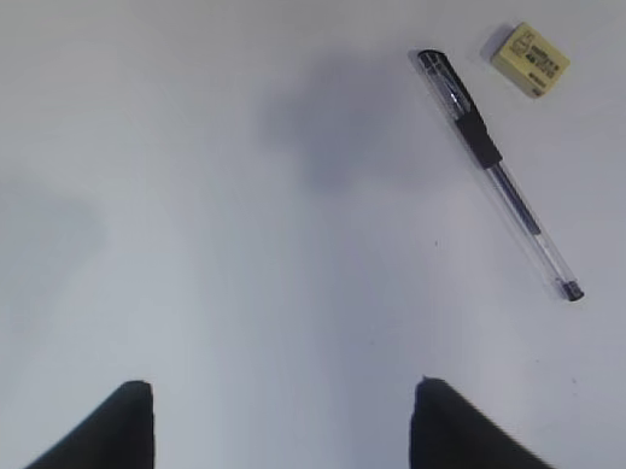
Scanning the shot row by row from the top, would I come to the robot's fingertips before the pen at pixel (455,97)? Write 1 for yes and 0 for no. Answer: 0.
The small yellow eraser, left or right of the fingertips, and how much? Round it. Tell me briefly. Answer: Approximately 12 centimetres to the right.
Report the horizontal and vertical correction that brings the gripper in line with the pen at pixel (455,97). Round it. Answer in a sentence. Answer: Go 9 centimetres to the right and 4 centimetres up.
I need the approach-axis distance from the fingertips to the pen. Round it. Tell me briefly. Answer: Approximately 21 centimetres.
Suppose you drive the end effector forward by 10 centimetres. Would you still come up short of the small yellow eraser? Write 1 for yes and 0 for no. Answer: 1
